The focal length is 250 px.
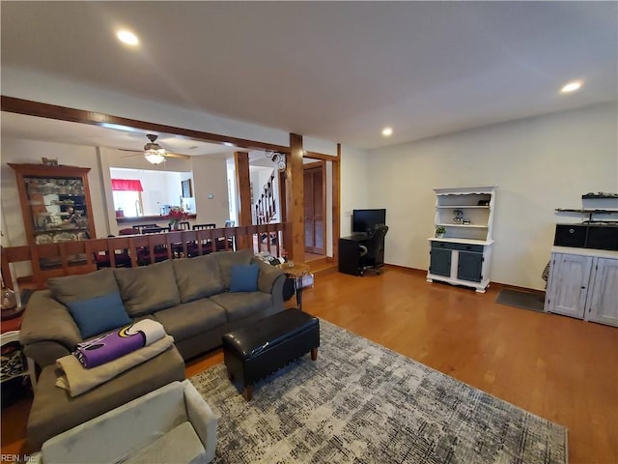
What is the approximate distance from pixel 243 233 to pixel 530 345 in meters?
3.77

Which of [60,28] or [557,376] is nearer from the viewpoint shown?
[60,28]

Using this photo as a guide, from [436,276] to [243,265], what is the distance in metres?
3.43

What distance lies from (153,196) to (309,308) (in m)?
7.78

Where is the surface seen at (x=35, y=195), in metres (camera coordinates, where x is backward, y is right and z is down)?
(-4.54, -5.04, -0.67)

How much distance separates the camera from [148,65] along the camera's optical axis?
207 cm

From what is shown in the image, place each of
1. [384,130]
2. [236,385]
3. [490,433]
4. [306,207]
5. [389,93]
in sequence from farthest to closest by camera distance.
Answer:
[306,207], [384,130], [389,93], [236,385], [490,433]

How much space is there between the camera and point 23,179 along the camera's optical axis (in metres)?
4.38

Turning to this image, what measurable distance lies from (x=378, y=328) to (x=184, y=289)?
227 cm

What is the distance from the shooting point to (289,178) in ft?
14.4

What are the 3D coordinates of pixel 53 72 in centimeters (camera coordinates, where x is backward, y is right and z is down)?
(-219, -227, -141)

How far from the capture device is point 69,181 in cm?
483

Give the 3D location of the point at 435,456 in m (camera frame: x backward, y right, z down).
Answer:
(-1.48, 0.76, 1.35)

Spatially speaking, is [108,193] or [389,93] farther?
[108,193]

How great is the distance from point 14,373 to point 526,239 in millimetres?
5997

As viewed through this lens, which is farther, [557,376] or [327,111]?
[327,111]

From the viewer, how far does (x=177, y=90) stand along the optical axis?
256 cm

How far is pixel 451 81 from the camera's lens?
244 cm

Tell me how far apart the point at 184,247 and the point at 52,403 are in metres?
2.05

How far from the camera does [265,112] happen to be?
3223 millimetres

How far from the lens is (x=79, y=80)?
2338 mm

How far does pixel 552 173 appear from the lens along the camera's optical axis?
3.54 meters

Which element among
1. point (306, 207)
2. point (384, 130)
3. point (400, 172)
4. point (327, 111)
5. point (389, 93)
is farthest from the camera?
point (306, 207)
